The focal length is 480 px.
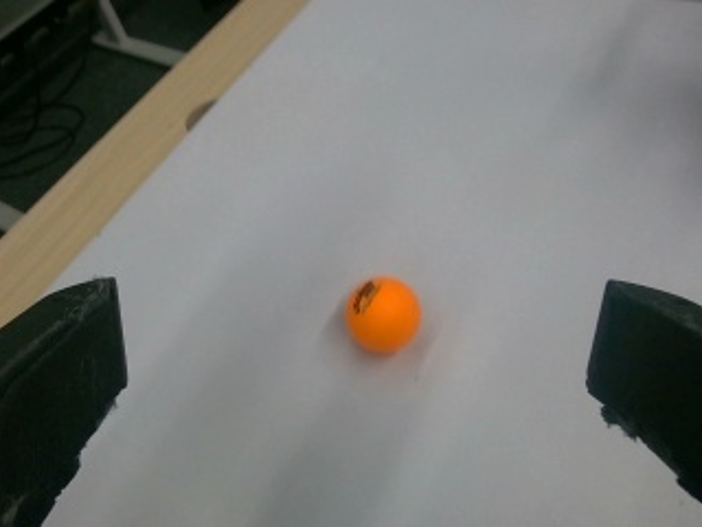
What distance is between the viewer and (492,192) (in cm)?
33.5

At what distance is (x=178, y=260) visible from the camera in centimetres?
32.8

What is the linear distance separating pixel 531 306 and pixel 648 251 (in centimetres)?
8.1

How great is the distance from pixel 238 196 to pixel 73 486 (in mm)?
214

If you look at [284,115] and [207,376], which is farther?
[284,115]

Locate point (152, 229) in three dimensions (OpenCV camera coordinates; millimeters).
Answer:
(-149, -25, 346)

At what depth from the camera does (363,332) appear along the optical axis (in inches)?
9.79

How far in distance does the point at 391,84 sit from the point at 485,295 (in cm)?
21.1

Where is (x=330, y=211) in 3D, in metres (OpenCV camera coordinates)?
(-0.015, -0.037, 0.339)

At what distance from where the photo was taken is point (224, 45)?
0.489 m

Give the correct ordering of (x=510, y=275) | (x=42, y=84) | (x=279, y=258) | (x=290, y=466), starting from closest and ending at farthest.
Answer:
(x=290, y=466) < (x=510, y=275) < (x=279, y=258) < (x=42, y=84)

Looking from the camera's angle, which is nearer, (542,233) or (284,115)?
(542,233)

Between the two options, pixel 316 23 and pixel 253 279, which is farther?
pixel 316 23

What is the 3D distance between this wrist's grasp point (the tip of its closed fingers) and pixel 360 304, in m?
0.137

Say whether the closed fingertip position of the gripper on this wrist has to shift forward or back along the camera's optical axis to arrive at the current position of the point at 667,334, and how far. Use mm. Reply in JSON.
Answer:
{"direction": "back", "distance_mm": 38}

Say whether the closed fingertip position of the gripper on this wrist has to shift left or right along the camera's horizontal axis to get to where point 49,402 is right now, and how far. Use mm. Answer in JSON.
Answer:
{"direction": "left", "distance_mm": 41}

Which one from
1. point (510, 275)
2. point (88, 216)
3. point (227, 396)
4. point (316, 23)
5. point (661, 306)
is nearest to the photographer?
point (661, 306)

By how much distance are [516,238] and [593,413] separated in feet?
0.369

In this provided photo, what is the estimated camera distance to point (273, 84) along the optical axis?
0.424 meters

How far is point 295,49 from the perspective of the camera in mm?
449

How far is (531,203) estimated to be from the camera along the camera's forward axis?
12.85 inches

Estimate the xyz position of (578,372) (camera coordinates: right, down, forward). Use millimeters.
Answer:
(120, 58, 263)

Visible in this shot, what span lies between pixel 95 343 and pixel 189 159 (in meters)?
0.338

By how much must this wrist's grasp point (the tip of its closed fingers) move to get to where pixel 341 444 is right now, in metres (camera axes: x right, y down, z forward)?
(-0.006, 0.088, 0.138)

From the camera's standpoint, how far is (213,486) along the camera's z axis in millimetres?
245

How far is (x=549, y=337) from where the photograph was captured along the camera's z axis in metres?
0.275

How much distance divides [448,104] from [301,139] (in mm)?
121
